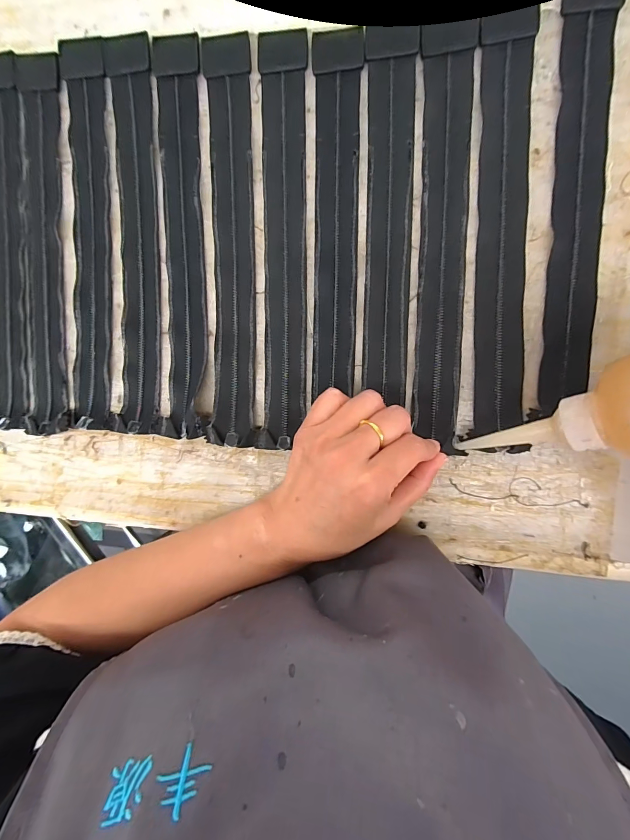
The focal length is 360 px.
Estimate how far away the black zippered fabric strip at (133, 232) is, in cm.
27.7
